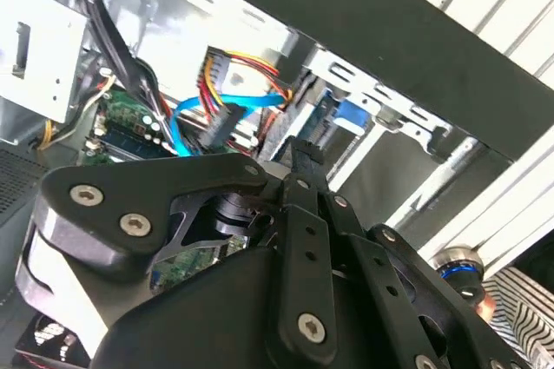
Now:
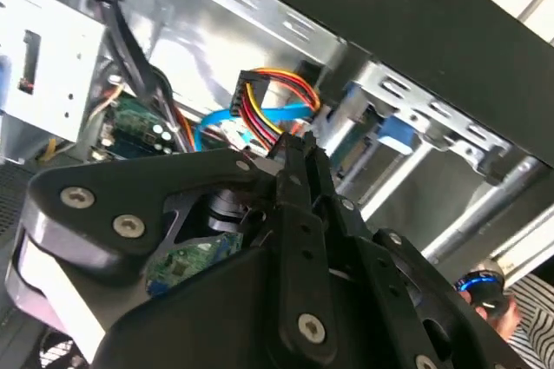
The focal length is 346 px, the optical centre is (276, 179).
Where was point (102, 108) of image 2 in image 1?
[95, 100]
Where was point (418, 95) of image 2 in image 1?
[364, 80]
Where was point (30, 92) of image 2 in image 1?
[22, 77]
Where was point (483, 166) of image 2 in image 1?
[431, 146]
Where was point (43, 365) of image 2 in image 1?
[39, 344]
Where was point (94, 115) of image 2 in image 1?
[87, 106]
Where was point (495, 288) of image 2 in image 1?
[473, 277]
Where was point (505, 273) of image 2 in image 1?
[485, 263]
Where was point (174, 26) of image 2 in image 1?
[158, 22]
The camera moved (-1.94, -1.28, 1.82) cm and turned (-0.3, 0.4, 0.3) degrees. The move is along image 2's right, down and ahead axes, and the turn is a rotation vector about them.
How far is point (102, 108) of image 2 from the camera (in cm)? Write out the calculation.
Same point in image 1: (95, 100)
Lens distortion: small
Without the rotation = (95, 100) rotated by (0.3, -0.4, -0.3) degrees = (91, 99)
Shift in x = 91 - 102 = -11 px
Pixels from centre = 91 - 276 = -185 px
Depth = (focal length × move right - pixels from centre × move ahead) / shift = (346 × (-1.94) - (-185) × 1.82) / (-11) = (-671.24 - (-336.7)) / (-11) = -334.54 / (-11) = 30.4 cm
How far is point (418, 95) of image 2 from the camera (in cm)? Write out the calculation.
Same point in image 1: (364, 80)
Lens distortion: small
Without the rotation = (364, 80) rotated by (0.3, -0.4, -0.3) degrees = (361, 78)
Shift in x = 361 - 418 = -57 px
Pixels from centre = 361 - 276 = 85 px
Depth = (focal length × move right - pixels from centre × move ahead) / shift = (346 × (-1.94) - 85 × 1.82) / (-57) = (-671.24 - 154.7) / (-57) = -825.94 / (-57) = 14.5 cm
